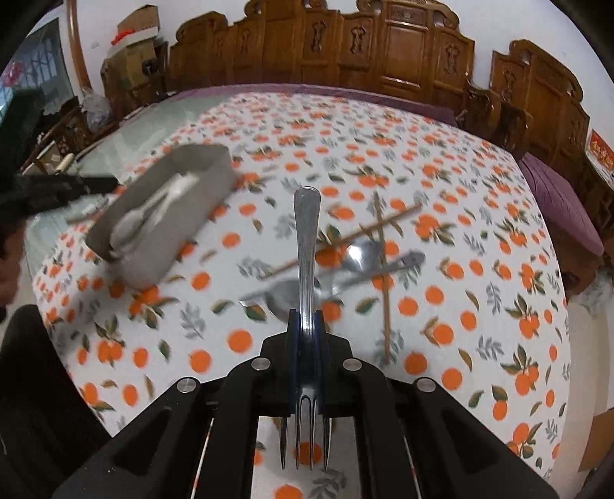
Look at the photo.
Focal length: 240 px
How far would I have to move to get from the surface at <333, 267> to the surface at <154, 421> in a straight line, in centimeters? 20.0 cm
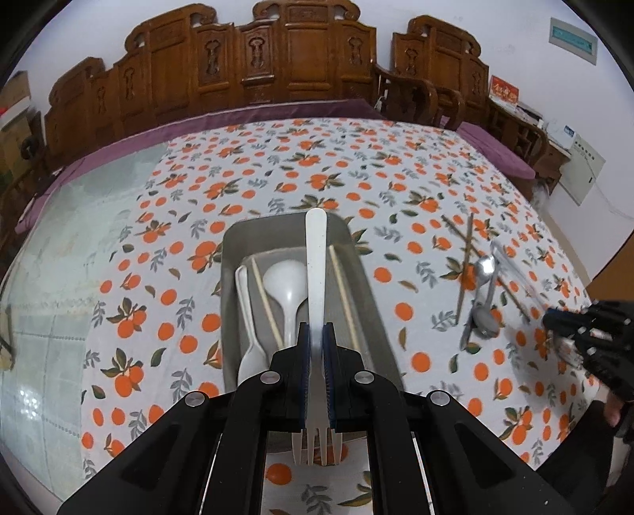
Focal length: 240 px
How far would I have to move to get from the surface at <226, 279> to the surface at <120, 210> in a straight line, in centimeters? 33.1 cm
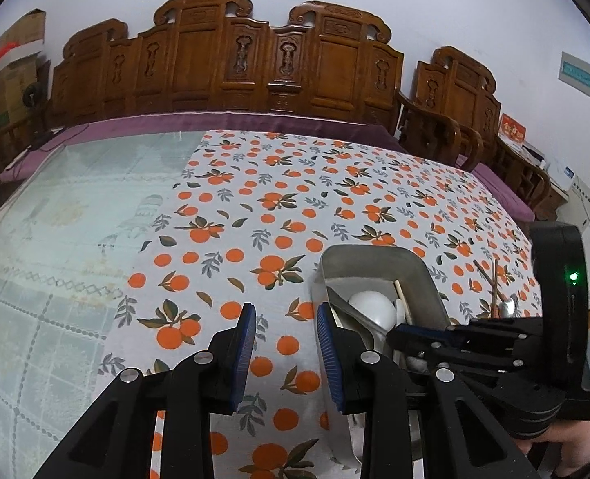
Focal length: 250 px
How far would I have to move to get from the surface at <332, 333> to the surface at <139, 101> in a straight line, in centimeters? 145.0 cm
